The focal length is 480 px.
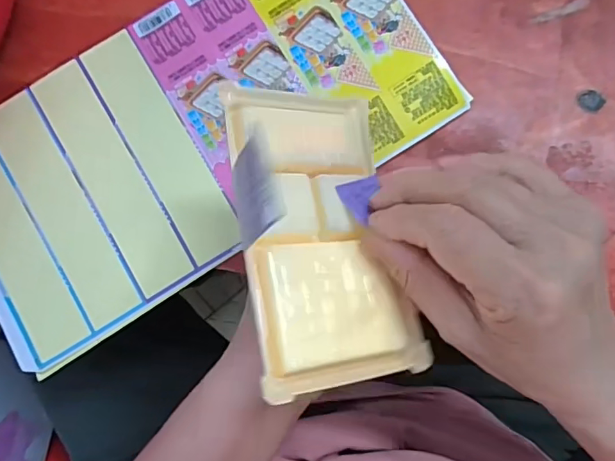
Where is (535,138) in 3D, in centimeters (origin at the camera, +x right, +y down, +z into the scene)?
(14.6, -5.9, 30.7)

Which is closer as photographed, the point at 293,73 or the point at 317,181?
the point at 317,181

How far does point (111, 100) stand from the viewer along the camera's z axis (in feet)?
1.073

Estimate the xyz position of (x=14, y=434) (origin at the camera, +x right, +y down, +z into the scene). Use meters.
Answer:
(-0.318, 0.222, 0.529)

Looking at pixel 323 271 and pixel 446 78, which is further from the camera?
pixel 446 78

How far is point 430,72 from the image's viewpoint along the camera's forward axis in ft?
1.009

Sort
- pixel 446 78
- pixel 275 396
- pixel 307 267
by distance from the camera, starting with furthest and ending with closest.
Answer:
pixel 446 78 → pixel 307 267 → pixel 275 396

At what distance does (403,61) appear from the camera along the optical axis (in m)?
0.310

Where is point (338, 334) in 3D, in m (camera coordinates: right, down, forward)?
(0.013, 0.044, 0.206)

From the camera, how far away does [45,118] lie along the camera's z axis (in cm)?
32.9

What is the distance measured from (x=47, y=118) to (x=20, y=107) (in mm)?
22

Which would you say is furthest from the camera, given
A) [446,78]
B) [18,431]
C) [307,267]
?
[18,431]

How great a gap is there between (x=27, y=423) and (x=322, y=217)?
50.7cm

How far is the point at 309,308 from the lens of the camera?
0.663 ft

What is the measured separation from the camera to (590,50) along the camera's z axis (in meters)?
0.310

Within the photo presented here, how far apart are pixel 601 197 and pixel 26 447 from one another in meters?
0.625

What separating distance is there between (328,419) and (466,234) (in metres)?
0.196

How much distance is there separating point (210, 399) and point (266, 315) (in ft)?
0.224

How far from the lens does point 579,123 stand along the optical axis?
305 mm

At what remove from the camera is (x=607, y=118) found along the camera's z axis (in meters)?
0.303

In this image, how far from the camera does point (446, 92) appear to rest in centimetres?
30.7

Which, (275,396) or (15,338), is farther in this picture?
(15,338)

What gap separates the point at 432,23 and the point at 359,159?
0.473ft
